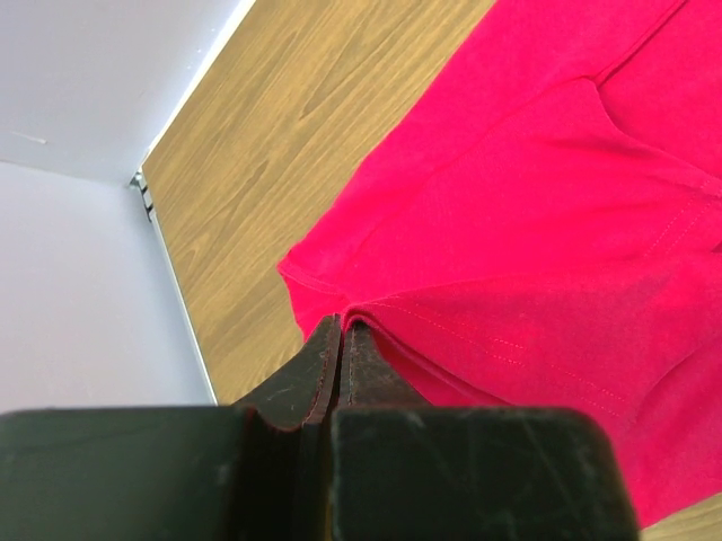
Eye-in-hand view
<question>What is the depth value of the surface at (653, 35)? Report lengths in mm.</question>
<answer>Approx. 226 mm.</answer>
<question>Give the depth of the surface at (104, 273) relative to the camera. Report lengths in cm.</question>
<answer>Approx. 48.4 cm.</answer>
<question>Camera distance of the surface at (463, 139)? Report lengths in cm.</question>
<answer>Approx. 28.0 cm.</answer>
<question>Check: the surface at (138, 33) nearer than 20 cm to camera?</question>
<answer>No.</answer>
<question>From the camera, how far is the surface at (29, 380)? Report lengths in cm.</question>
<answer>Approx. 37.7 cm.</answer>
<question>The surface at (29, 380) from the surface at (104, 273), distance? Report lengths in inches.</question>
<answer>Approx. 5.6 in.</answer>
